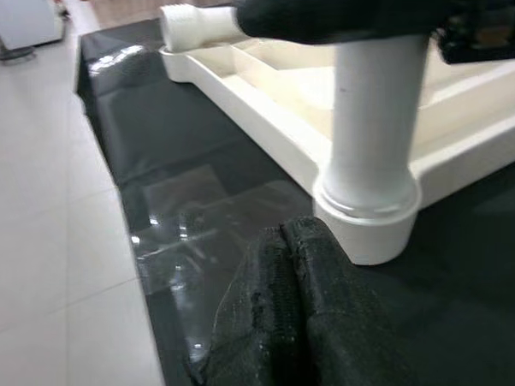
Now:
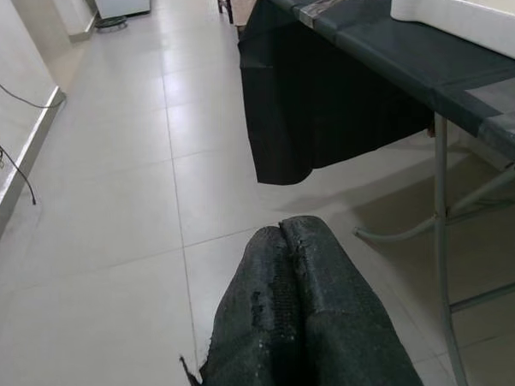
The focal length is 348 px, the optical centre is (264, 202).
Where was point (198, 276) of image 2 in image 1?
[81, 337]
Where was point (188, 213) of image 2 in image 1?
[79, 264]
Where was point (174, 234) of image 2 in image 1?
[60, 291]
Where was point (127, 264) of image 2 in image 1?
[1, 335]
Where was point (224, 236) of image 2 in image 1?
[115, 287]
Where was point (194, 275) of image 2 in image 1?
[77, 337]
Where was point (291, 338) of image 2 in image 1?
on the gripper
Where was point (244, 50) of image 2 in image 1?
[85, 97]
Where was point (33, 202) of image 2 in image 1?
out of view
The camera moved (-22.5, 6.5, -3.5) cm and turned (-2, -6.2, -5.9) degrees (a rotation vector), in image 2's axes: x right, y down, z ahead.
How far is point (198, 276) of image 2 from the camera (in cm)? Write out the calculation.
Same point in image 1: (81, 337)
Lens distortion: small
Without the rotation = (81, 337) rotated by (2, 6.2, 5.9) degrees = (117, 301)
Shift in x = 117 - 198 = -81 px
Pixels from centre = 117 - 264 = -147 px
Depth = (focal length * move right - pixels from centre * move ahead) / shift = (348 * (-22.5) - (-147) * (-3.5)) / (-81) = (-7830 - 514.5) / (-81) = -8344.5 / (-81) = 103.0 cm
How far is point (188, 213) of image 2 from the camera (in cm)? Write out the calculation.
Same point in image 1: (79, 264)
Lens distortion: small
Without the rotation = (79, 264) rotated by (2, 6.2, 5.9) degrees = (121, 232)
Shift in x = 121 - 188 = -67 px
Pixels from centre = 121 - 264 = -143 px
Depth = (focal length * move right - pixels from centre * move ahead) / shift = (348 * (-22.5) - (-143) * (-3.5)) / (-67) = (-7830 - 500.5) / (-67) = -8330.5 / (-67) = 124.3 cm
